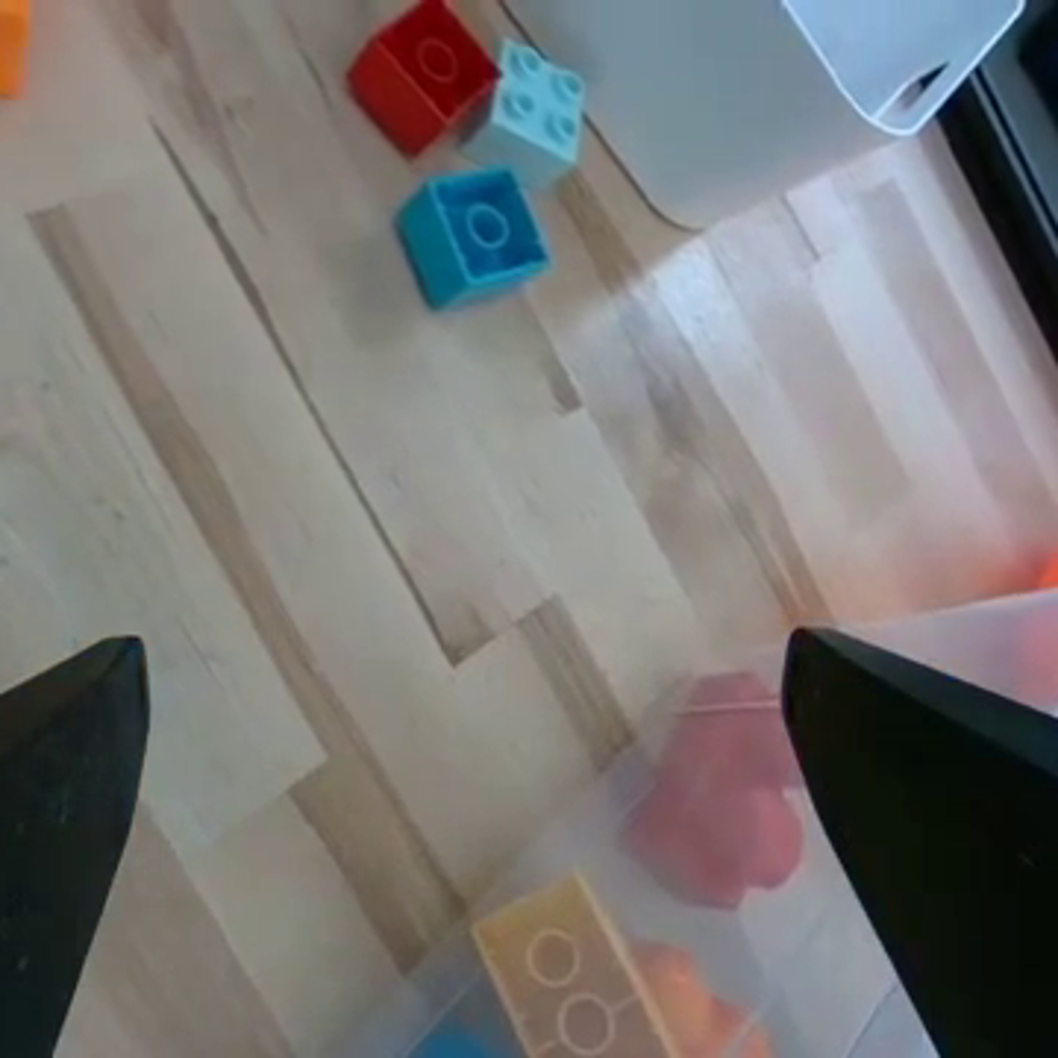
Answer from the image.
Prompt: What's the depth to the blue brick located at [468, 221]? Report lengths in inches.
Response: 10.6 in

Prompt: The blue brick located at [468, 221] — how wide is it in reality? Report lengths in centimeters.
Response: 3.8 cm

